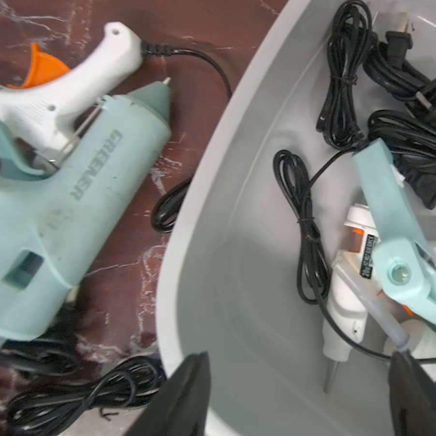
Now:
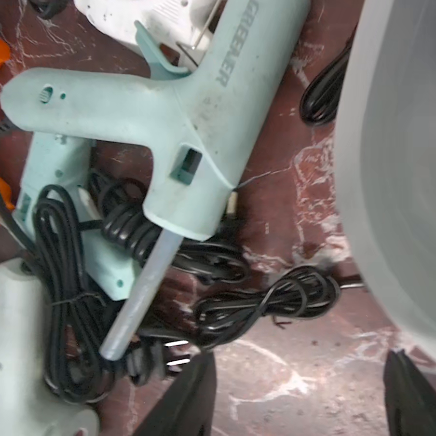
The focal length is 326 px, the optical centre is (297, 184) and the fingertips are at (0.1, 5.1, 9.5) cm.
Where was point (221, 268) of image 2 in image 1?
[48, 363]
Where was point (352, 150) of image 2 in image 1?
[176, 264]
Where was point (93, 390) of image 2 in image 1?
out of view
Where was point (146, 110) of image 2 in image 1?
out of view
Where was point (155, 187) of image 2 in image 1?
out of view
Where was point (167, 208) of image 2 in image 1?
out of view
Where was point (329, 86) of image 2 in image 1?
[178, 202]
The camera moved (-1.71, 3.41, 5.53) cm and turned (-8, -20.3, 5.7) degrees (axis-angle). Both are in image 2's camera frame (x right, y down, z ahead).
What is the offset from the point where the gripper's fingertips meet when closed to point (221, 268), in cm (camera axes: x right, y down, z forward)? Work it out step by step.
Same point in image 1: (48, 363)
Lens distortion: small, but non-square pixels can throw off triangulation
Depth ≈ 19.4 cm
Right of the camera ≈ -4.5 cm
Down from the camera ≈ 4.7 cm
Offset = (right, down, depth) − fingertips = (-4.5, 4.7, 19.4) − (0.1, 5.1, 9.5) = (-4.6, -0.4, 9.9) cm
Between the fingers? no
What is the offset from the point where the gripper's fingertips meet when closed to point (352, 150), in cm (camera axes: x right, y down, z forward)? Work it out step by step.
Same point in image 1: (176, 264)
Lens distortion: small, but non-square pixels can throw off triangulation
Depth ≈ 11.3 cm
Right of the camera = (x − centre x) × depth ÷ focal length = (352 − 297) × 11.3 ÷ 326 = 1.9 cm
Down from the camera = (y − centre y) × depth ÷ focal length = (150 − 184) × 11.3 ÷ 326 = -1.2 cm
Offset = (right, down, depth) − fingertips = (1.9, -1.2, 11.3) − (0.1, 5.1, 9.5) = (1.8, -6.3, 1.8) cm
Between the fingers? no
